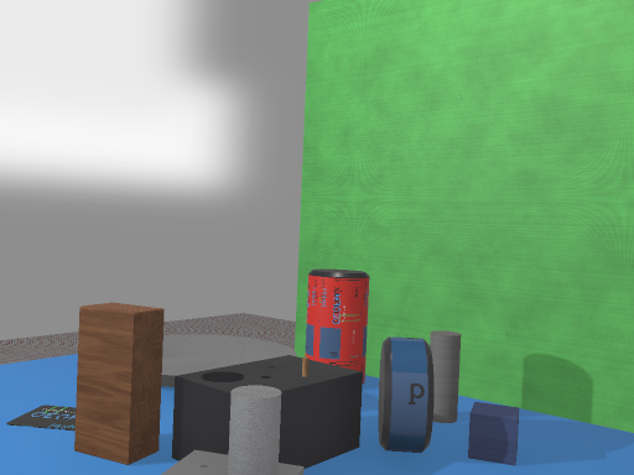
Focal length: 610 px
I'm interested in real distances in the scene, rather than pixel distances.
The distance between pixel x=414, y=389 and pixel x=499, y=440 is 0.080 m.
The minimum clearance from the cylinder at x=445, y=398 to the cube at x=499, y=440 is 0.052 m.
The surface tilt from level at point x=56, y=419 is 0°.
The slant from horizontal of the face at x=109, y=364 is 90°.
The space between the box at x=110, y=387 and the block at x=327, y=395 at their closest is 0.015 m.
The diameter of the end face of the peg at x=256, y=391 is 0.028 m.
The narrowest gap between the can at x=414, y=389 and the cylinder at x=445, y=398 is 0.037 m.
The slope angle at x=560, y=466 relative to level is 0°.
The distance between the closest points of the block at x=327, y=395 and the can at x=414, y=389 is 0.015 m.
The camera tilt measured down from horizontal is 1°.
